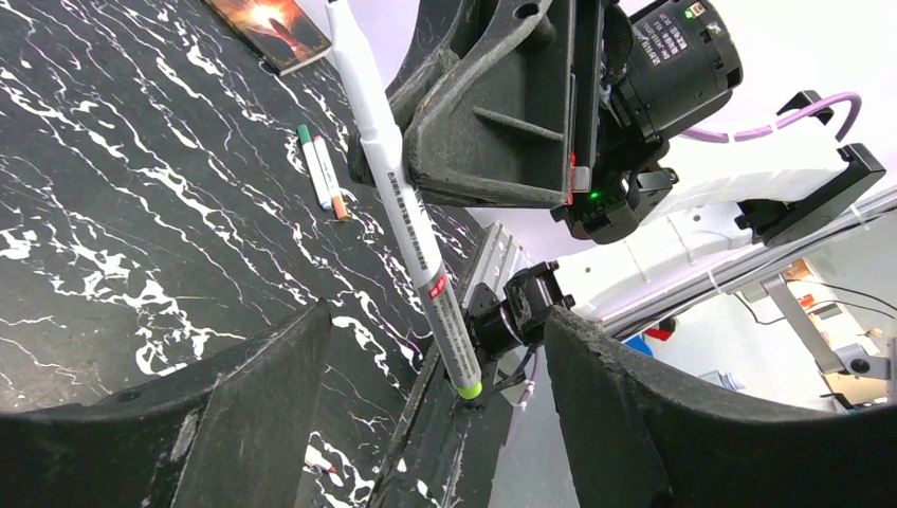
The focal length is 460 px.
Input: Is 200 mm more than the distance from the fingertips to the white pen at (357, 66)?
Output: Yes
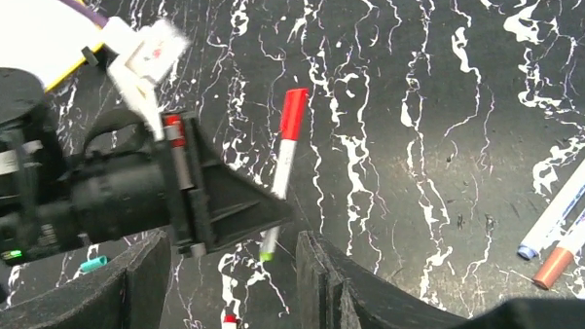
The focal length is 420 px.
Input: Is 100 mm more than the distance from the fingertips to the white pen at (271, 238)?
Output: No
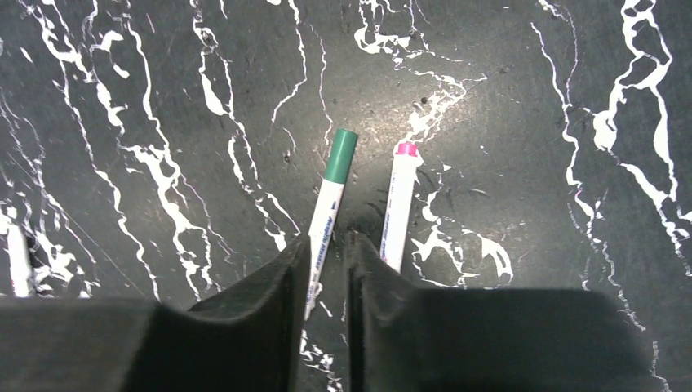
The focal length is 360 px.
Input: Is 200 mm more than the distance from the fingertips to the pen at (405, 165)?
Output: Yes
